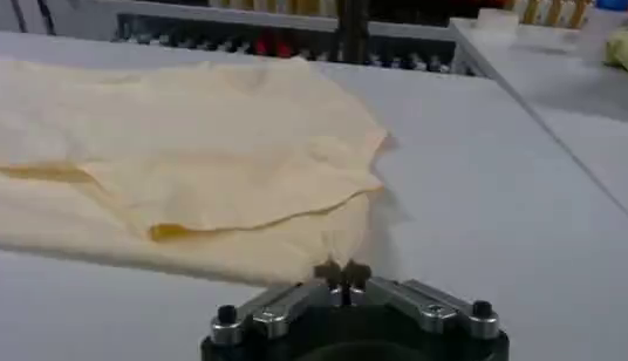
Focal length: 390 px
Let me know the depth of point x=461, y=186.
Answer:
32.2cm
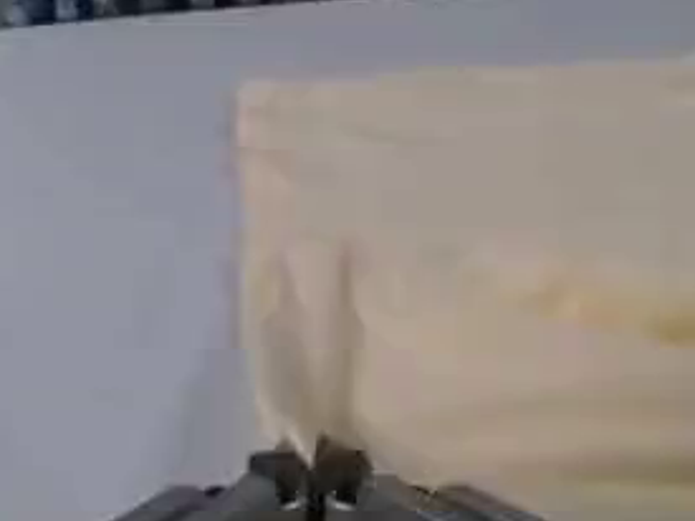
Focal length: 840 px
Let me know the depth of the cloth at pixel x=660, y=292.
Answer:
30.1cm
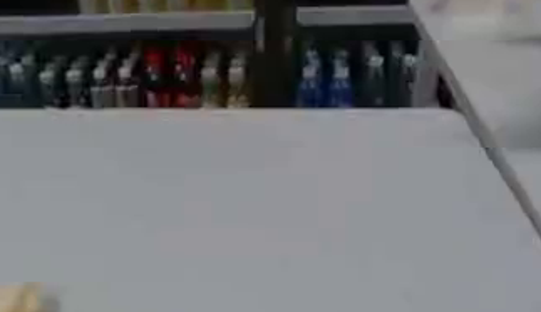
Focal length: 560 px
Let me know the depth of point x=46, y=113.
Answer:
65.9cm
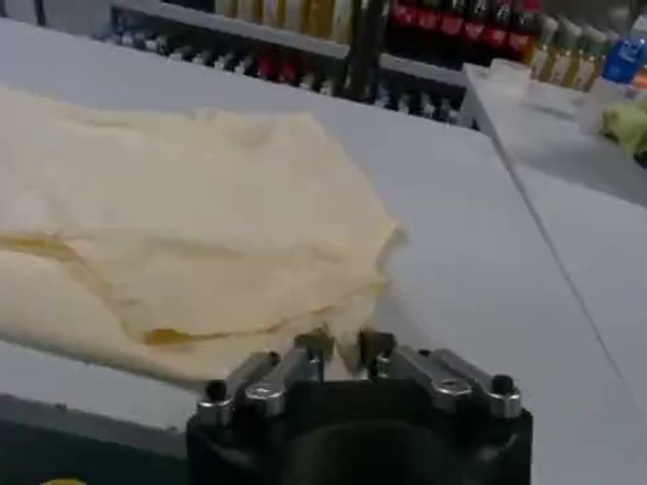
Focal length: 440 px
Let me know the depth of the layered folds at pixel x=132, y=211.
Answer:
35.5cm
